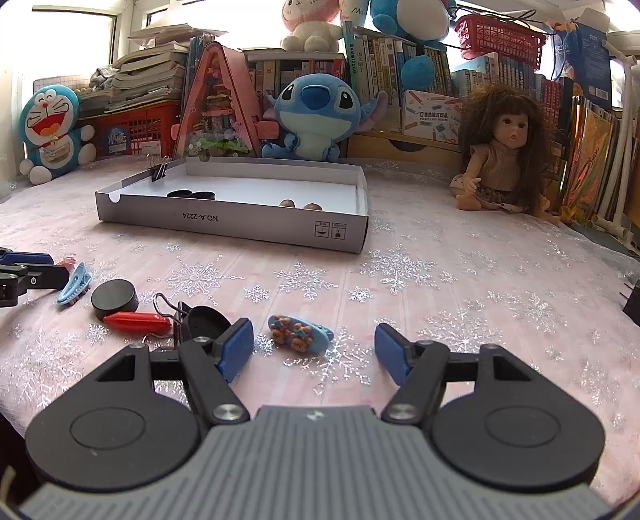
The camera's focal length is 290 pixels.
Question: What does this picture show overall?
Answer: A gripper reaches over a cloth-covered table with a shallow box and small items on it, in front of books, plush toys and a doll.

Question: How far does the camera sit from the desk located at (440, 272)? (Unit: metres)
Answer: 0.241

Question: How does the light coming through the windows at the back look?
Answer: Very bright and overexposed

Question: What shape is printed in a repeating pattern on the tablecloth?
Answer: Snowflakes

